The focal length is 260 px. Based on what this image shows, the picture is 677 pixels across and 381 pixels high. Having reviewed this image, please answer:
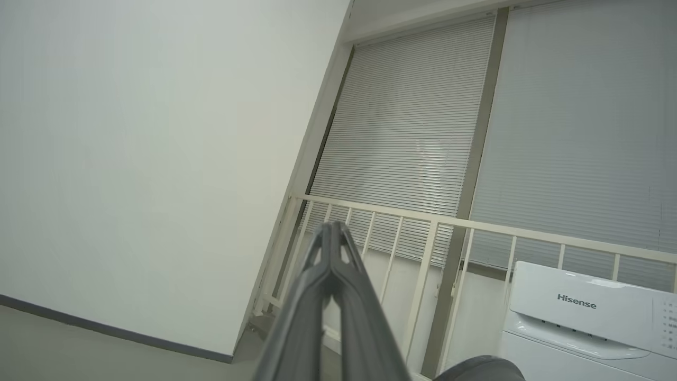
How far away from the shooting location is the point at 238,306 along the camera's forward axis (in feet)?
3.753

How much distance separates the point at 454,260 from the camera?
44.84 inches

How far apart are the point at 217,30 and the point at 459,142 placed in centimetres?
125.8

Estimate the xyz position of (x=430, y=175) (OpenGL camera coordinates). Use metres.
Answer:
(0.480, 0.041, -1.339)

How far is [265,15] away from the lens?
1190 mm

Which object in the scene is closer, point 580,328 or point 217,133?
point 580,328

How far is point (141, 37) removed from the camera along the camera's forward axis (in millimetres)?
1056

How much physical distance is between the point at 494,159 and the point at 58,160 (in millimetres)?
1853

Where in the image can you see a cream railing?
(423, 216)

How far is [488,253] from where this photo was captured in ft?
3.542

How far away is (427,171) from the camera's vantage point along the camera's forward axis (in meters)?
1.355

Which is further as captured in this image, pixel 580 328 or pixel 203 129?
pixel 203 129

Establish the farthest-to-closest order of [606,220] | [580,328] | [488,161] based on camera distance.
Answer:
[488,161], [606,220], [580,328]

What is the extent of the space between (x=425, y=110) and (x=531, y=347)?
1267mm

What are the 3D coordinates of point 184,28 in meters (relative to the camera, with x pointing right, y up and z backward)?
(-0.662, 0.675, -1.099)

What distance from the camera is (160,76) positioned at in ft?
3.524

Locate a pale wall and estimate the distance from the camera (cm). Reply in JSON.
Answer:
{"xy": [132, 132], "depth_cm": 104.6}

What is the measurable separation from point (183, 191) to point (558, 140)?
1622 millimetres

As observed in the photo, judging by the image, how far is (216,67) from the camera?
3.714 feet
